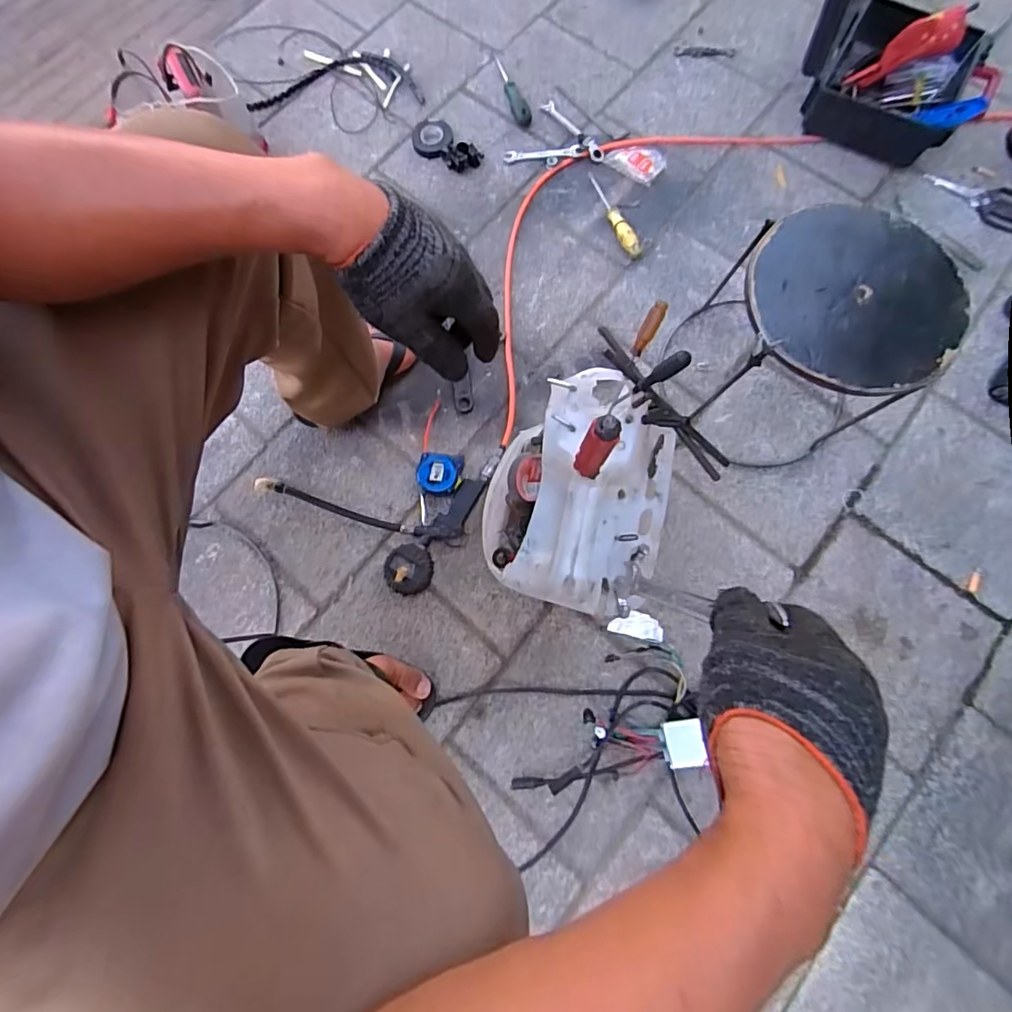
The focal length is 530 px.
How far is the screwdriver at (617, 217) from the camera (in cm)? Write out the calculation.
Edges: (589, 173), (639, 258)
True size across the line of sight ≈ 17.8 cm
Apparent size = √((639 - 589)² + (258 - 173)²) = 99 px
Depth = focal length × true size / apparent size = 530 × 17.8 / 99 = 95.3 cm
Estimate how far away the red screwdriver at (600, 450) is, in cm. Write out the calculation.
Edges: (613, 414), (581, 476)
True size across the line of sight ≈ 5.7 cm
Apparent size = √((613 - 581)² + (476 - 414)²) = 70 px
Depth = focal length × true size / apparent size = 530 × 5.7 / 70 = 43.2 cm
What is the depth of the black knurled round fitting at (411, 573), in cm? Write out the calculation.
Edges: (408, 542), (408, 596)
True size across the line of sight ≈ 8.0 cm
Apparent size = 596 - 542 = 54 px
Depth = focal length × true size / apparent size = 530 × 8.0 / 54 = 78.5 cm
